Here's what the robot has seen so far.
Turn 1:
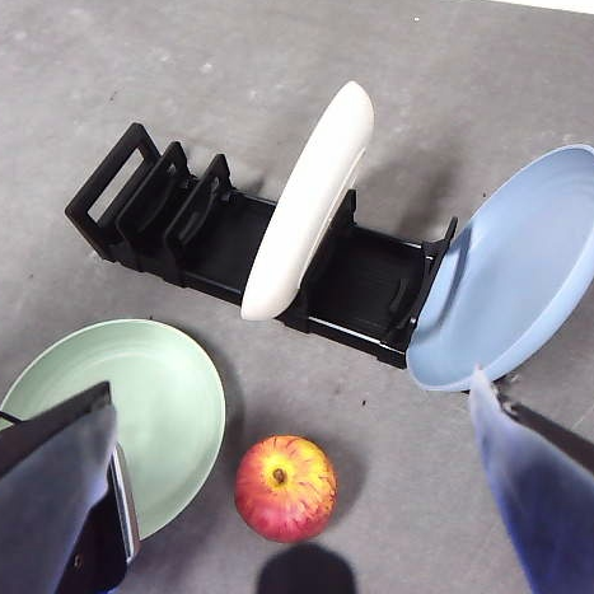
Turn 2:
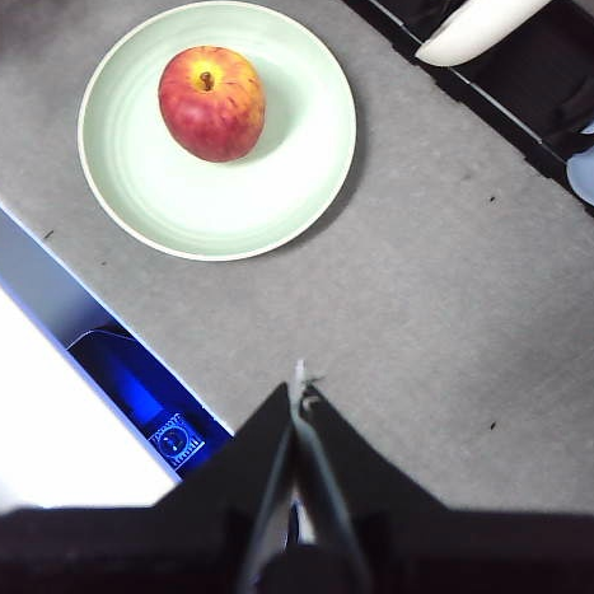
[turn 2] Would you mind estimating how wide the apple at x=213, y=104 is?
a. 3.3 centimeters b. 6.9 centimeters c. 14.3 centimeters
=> b
